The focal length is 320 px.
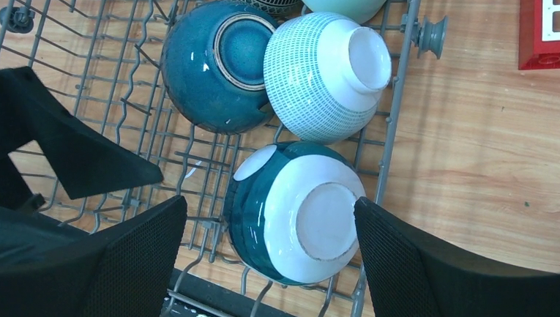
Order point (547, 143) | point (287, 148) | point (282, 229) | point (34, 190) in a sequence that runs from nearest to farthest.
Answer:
1. point (282, 229)
2. point (287, 148)
3. point (547, 143)
4. point (34, 190)

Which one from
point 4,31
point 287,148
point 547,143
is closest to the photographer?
point 287,148

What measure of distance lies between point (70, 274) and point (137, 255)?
3.2 cm

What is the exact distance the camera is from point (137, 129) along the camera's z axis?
0.39 metres

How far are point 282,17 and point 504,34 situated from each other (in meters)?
0.20

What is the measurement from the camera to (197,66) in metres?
0.24

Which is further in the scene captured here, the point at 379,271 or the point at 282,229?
the point at 282,229

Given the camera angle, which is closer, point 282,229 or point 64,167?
point 282,229

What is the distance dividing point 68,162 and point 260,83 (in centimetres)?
15.4

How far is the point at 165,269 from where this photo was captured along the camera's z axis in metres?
0.12

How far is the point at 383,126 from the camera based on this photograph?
11.71 inches

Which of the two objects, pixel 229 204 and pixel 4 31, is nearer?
pixel 229 204

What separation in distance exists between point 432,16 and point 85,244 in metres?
0.33

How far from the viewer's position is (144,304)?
105 millimetres

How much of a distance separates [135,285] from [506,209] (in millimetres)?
279

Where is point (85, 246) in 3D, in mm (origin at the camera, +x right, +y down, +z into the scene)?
(-53, 24, 85)

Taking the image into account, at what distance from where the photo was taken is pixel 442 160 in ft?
0.91

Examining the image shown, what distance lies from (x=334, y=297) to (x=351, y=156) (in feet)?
0.44

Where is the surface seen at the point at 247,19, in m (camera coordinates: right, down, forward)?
(-0.025, -0.108, 0.246)

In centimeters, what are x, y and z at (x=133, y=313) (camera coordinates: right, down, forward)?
(-4.6, 4.9, 9.8)

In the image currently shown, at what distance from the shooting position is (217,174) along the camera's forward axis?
343mm

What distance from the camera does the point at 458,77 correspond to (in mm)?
282

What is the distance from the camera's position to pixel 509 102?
265 mm
